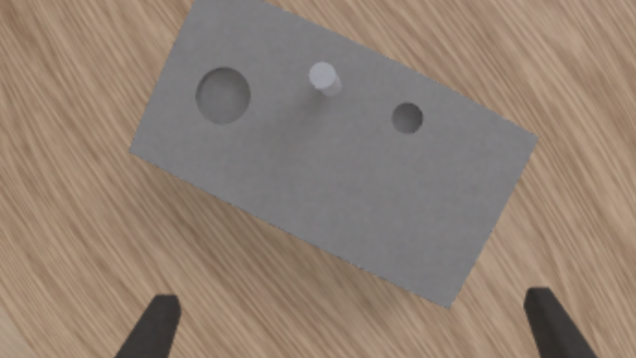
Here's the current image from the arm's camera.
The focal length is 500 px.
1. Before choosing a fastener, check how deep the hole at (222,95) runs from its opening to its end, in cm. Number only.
0.6
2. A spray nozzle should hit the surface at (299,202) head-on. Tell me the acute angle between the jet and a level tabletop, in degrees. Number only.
90
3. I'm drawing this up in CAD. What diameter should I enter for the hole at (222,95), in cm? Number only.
2.2
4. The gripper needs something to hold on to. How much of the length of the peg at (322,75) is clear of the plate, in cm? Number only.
3.9
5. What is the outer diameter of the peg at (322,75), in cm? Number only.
0.8
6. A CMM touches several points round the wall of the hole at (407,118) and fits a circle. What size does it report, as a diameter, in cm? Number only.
1.1
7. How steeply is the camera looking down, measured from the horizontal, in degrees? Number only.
82
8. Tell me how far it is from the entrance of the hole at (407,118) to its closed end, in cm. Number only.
0.6
